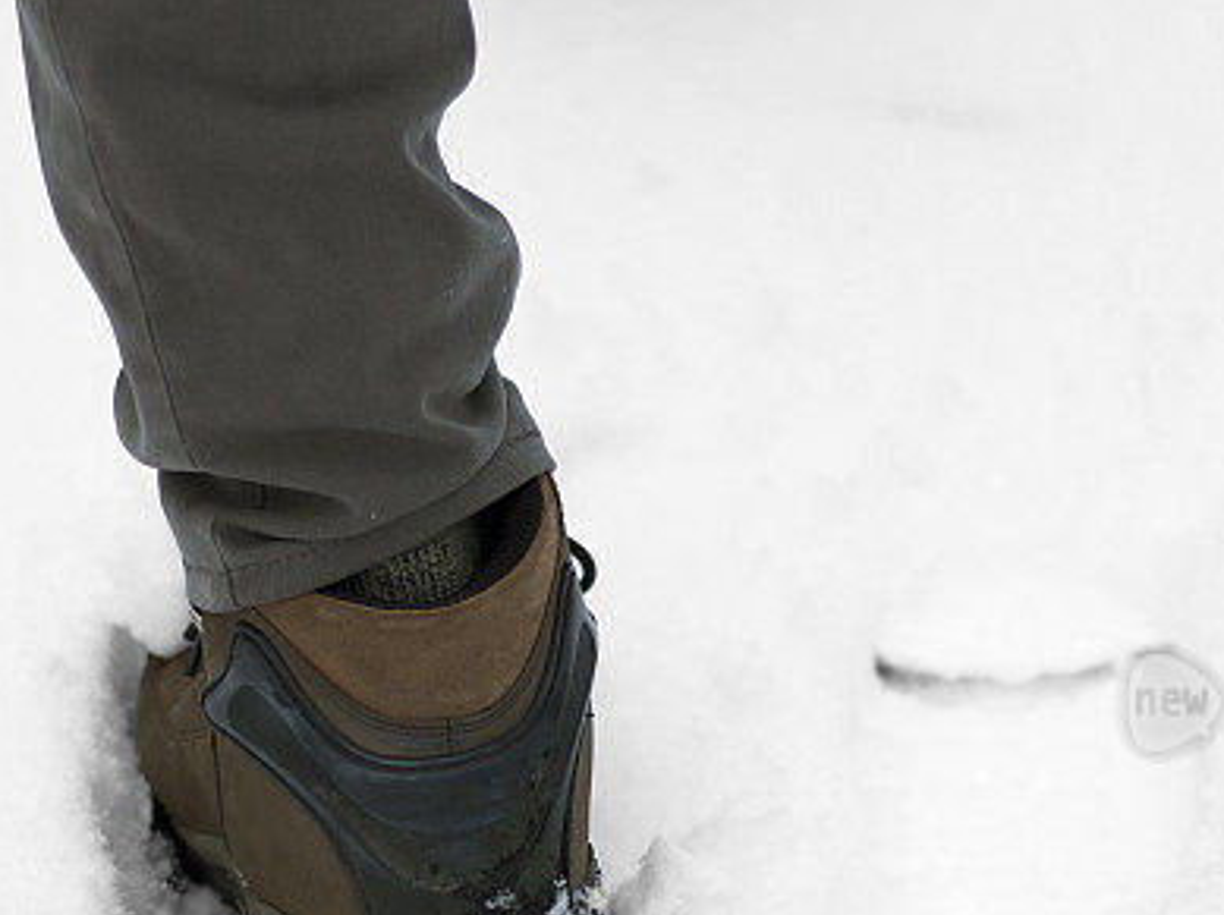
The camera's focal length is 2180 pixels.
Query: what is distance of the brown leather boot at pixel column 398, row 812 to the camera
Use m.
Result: around 0.637 metres
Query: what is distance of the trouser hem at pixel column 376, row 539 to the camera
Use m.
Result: around 0.592 metres
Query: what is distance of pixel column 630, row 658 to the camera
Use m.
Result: around 0.744 metres
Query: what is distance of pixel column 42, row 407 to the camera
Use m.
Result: around 0.761 metres
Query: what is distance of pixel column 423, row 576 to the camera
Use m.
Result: around 0.614 metres
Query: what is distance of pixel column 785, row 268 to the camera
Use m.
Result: around 0.818 metres
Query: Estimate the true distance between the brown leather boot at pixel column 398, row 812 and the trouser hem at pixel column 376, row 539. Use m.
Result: around 0.089 metres
